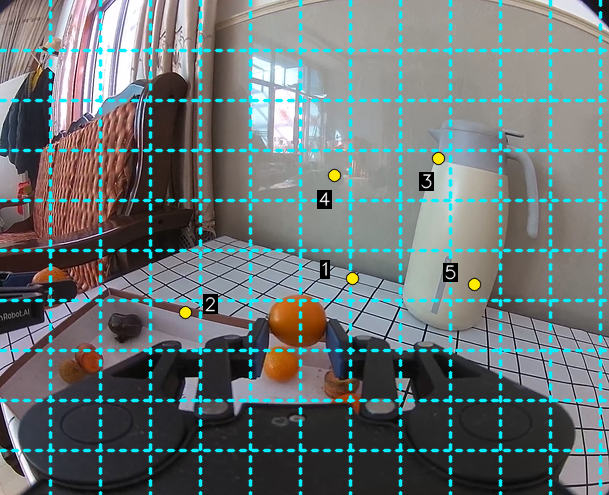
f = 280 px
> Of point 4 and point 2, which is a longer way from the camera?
Point 4
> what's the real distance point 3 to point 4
9.0 inches
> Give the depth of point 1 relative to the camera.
18.9 inches
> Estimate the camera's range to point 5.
12.2 inches
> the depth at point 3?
12.5 inches
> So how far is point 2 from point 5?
13.7 inches
